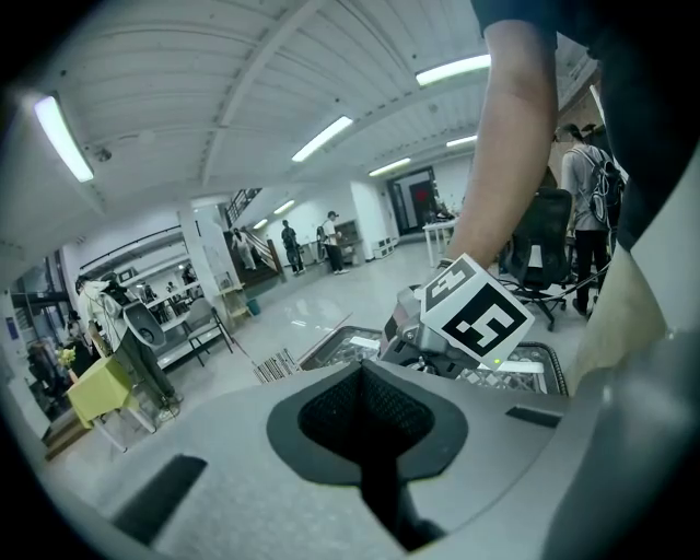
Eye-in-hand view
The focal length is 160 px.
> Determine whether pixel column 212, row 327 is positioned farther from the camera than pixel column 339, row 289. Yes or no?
No
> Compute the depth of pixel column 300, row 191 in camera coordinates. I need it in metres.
4.72
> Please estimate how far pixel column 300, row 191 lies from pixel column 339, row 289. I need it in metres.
3.67
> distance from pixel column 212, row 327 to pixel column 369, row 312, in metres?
2.01
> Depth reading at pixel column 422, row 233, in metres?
5.98
